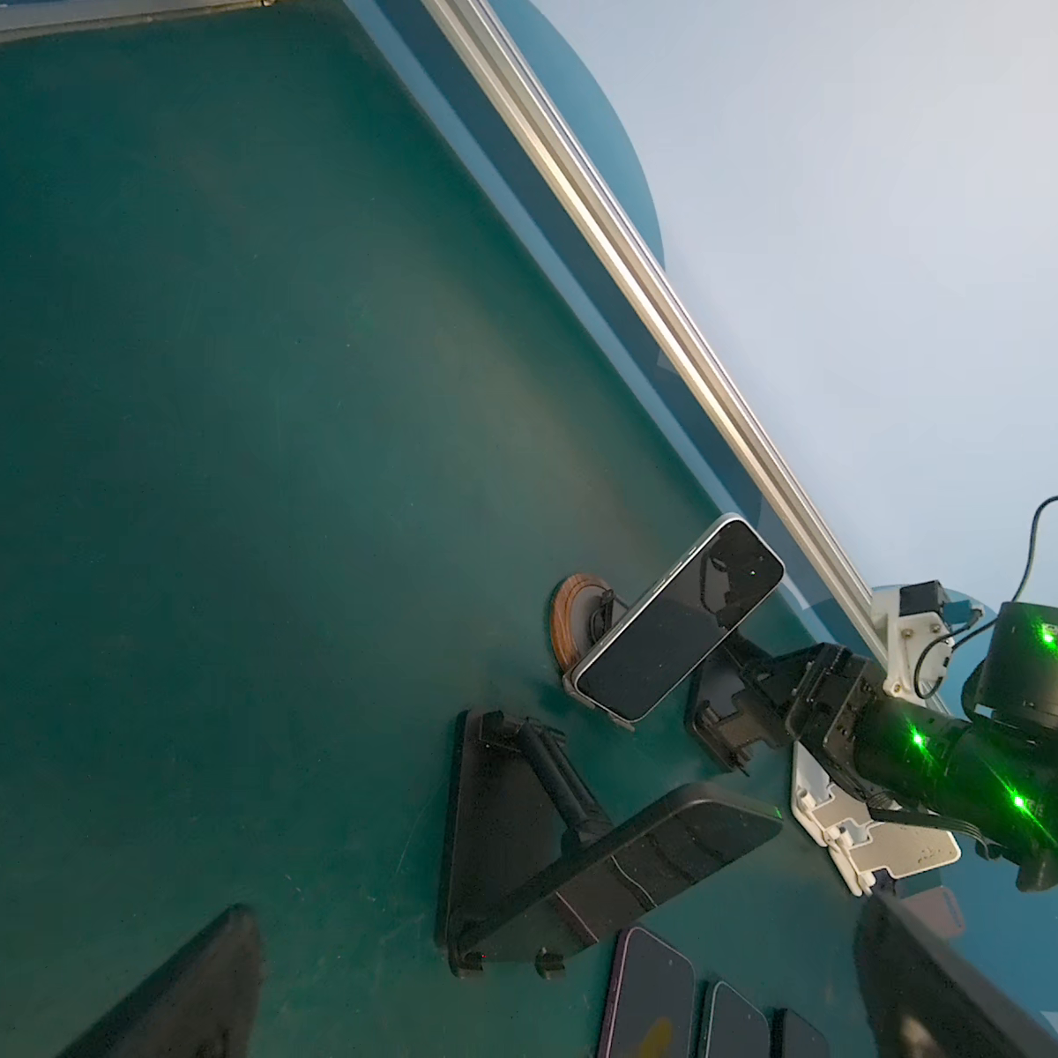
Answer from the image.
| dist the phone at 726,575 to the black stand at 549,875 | 19.5 cm |
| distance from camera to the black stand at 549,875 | 24.0 cm |
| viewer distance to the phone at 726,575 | 36.2 cm |
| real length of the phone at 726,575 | 14.5 cm |
